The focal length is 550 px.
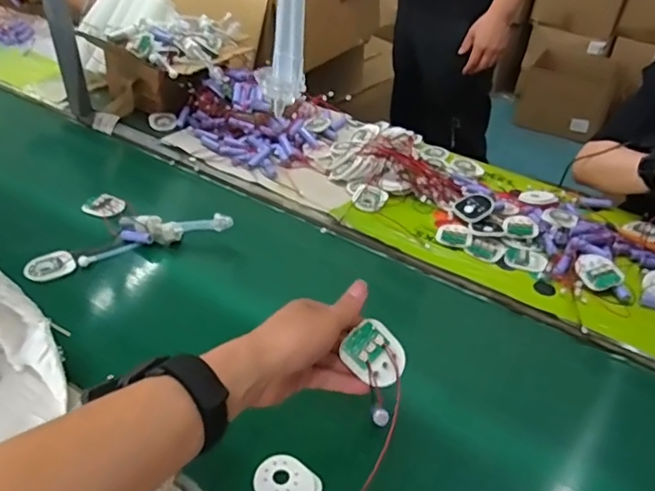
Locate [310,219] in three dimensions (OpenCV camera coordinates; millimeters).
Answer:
(-25, -40, 846)

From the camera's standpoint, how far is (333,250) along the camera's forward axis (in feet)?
2.665

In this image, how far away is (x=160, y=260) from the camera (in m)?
0.795

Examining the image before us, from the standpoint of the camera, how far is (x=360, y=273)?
771 mm

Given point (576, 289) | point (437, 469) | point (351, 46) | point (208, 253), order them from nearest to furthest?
point (437, 469), point (576, 289), point (208, 253), point (351, 46)

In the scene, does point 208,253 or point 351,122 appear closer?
point 208,253

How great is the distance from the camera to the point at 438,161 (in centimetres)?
100.2

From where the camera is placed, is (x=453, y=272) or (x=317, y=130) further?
(x=317, y=130)

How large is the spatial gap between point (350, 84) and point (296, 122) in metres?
1.248

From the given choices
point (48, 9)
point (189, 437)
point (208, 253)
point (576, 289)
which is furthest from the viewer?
point (48, 9)

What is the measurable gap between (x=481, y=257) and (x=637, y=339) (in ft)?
0.700

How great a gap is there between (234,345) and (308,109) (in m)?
0.843

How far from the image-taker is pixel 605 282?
0.718 m

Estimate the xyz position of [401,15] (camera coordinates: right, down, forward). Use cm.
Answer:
(23.0, -72.1, 171.6)

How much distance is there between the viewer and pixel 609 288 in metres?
0.716

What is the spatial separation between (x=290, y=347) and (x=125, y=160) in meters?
0.972

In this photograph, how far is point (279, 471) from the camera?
0.492 meters

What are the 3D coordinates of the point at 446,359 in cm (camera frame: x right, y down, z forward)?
(15.1, 14.5, 69.5)

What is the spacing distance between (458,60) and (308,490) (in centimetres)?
134.8

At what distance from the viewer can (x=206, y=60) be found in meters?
1.036

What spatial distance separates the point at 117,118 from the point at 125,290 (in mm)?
475

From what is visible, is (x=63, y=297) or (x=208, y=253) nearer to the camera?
(x=63, y=297)

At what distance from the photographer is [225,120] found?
1034 millimetres
